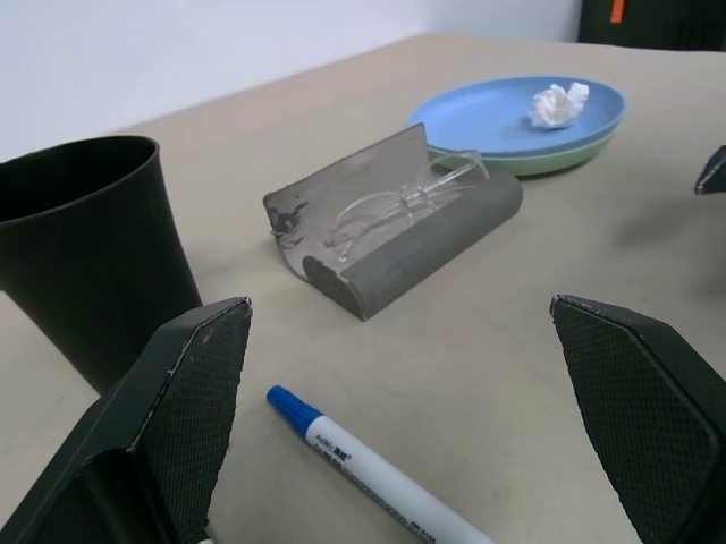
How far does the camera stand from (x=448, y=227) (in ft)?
0.944

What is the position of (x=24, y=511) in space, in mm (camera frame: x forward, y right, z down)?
(51, -39, 28)

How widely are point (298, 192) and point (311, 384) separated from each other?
0.135 m

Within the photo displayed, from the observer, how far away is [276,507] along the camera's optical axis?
0.171 m

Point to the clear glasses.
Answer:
[397, 204]

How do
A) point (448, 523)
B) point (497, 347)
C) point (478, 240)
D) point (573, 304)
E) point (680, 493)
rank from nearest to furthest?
point (680, 493) < point (573, 304) < point (448, 523) < point (497, 347) < point (478, 240)

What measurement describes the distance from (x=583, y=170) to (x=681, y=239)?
10.8 centimetres

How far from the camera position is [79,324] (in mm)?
179

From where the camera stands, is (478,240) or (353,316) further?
(478,240)

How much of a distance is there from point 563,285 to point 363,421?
0.138 metres

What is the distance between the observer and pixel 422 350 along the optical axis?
22.8 centimetres

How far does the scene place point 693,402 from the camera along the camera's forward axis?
60 mm

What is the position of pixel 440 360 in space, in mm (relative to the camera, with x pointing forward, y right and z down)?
(220, 38, 44)

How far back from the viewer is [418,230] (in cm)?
28.1

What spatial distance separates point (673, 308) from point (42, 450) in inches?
12.40

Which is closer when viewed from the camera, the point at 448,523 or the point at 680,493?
the point at 680,493

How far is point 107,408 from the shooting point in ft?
0.198

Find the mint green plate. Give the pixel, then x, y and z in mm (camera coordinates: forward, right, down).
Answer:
(562, 158), at (349, 155, -88)

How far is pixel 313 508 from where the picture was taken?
0.169 meters
